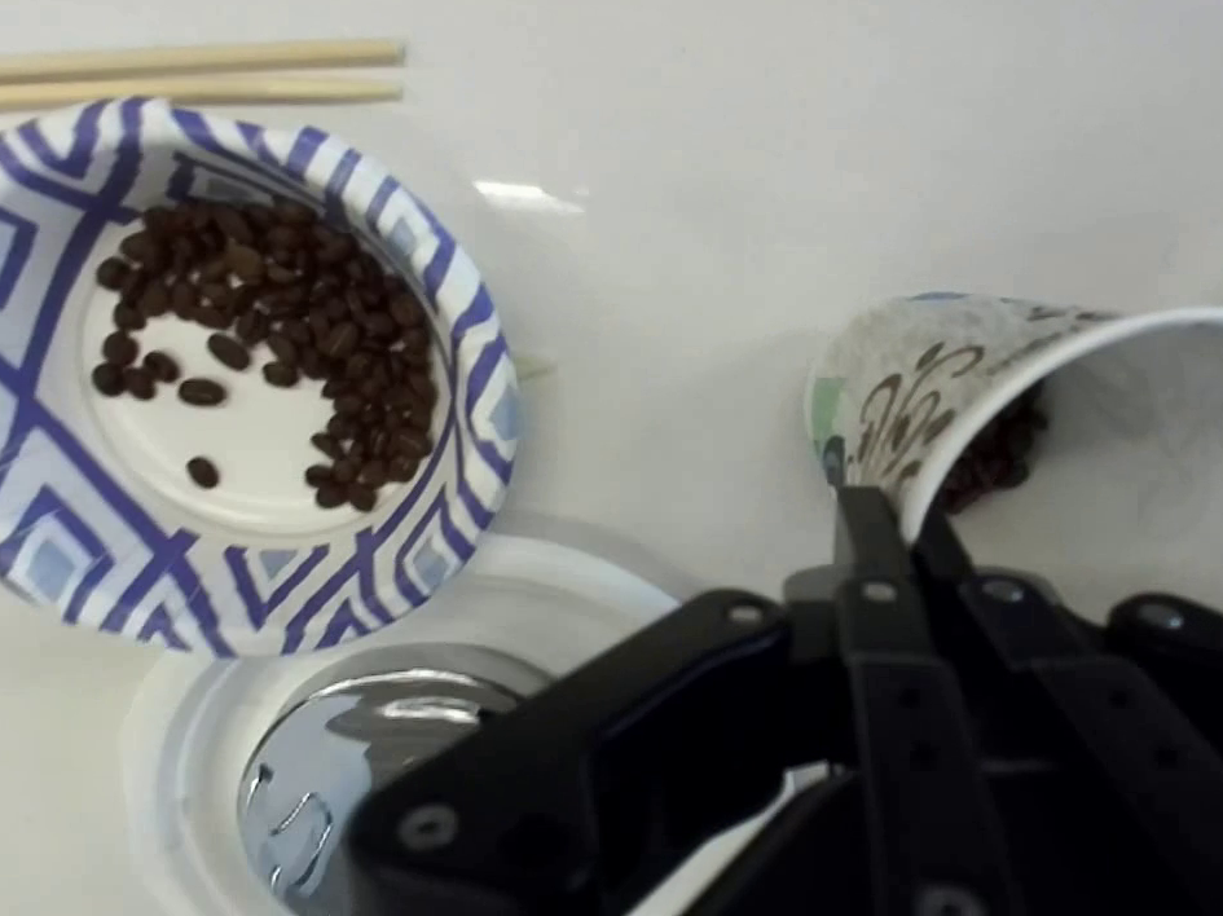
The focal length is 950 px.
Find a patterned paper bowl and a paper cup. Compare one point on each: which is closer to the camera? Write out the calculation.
Patterned paper bowl: at (130, 558), depth ~ 26.6 cm
Paper cup: at (1205, 493), depth ~ 19.9 cm
Comparison: 19.9 < 26.6
Closer: paper cup
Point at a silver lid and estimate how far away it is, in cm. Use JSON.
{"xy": [395, 700], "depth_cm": 31.7}
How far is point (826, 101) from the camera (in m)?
0.265
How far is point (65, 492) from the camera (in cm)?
26.1
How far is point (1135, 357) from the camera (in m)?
0.217
